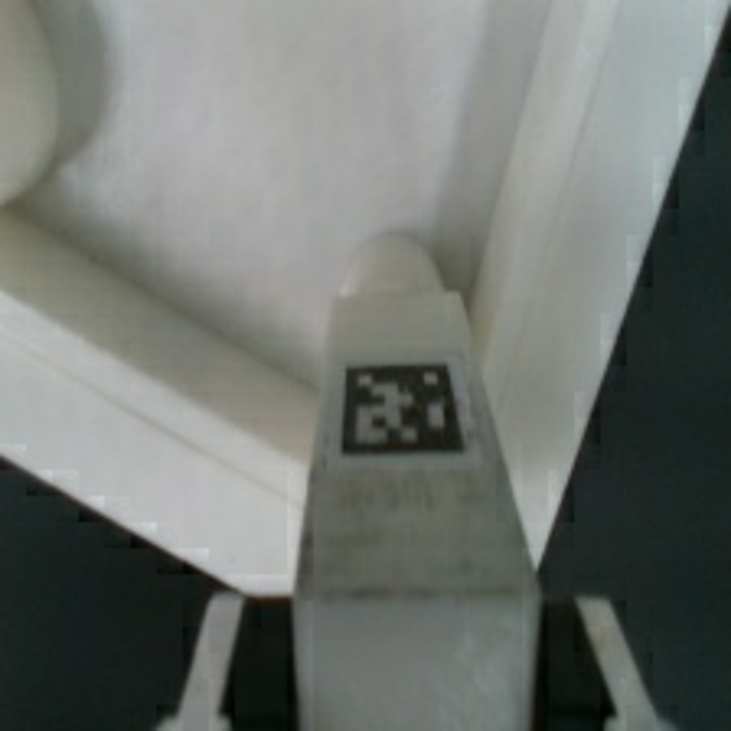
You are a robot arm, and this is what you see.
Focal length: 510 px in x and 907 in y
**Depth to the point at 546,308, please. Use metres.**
0.120 metres.

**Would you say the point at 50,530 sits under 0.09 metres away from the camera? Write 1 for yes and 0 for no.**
0

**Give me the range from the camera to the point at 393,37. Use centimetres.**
13.3 centimetres.

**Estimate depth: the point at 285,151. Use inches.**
5.6 inches.

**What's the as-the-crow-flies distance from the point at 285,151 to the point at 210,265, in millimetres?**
30 millimetres.

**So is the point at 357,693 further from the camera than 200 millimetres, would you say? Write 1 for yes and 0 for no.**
0

